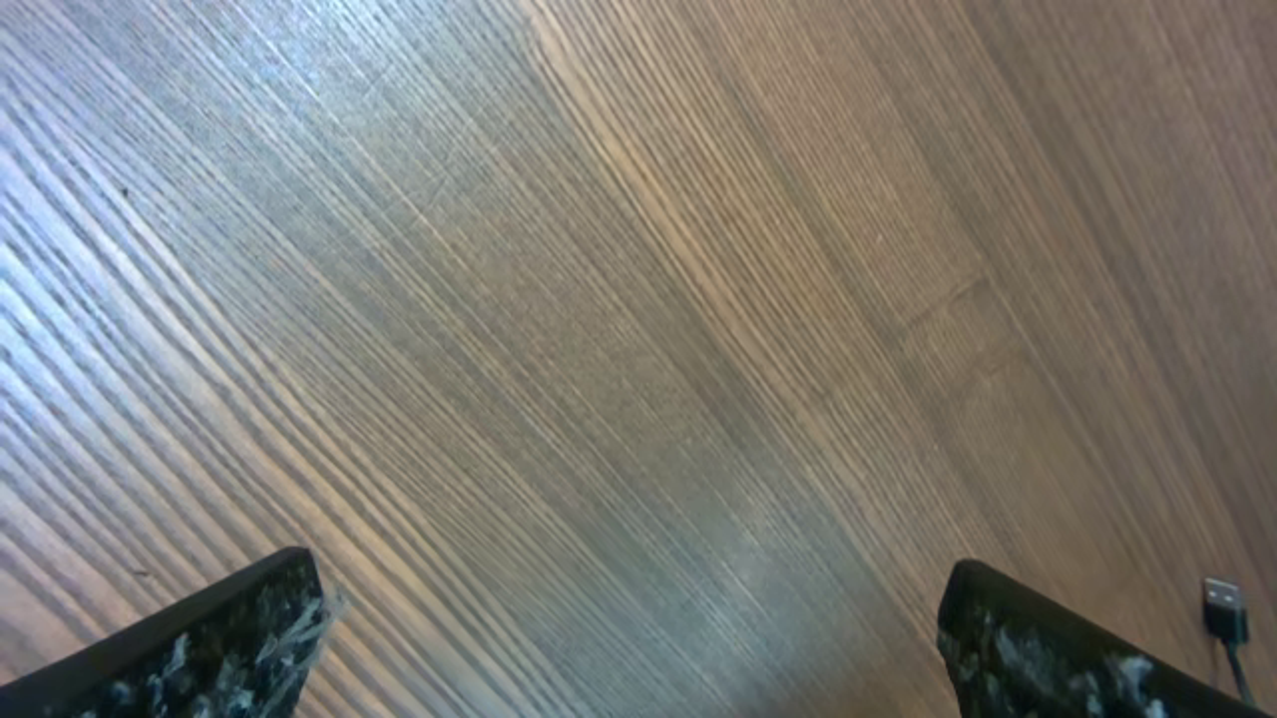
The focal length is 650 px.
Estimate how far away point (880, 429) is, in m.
0.255
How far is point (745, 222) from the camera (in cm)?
22.8
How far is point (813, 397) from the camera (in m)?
0.246
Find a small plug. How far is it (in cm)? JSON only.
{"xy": [1222, 595], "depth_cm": 31.1}
